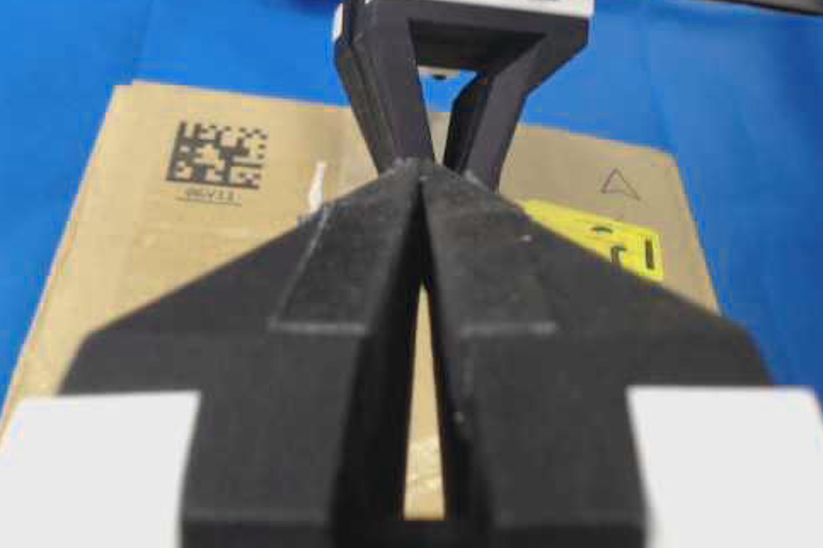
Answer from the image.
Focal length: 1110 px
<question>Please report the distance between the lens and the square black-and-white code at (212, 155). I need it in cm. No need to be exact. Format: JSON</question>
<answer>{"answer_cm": 37}</answer>
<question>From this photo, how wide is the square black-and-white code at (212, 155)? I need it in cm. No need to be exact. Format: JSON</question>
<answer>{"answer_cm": 3}</answer>
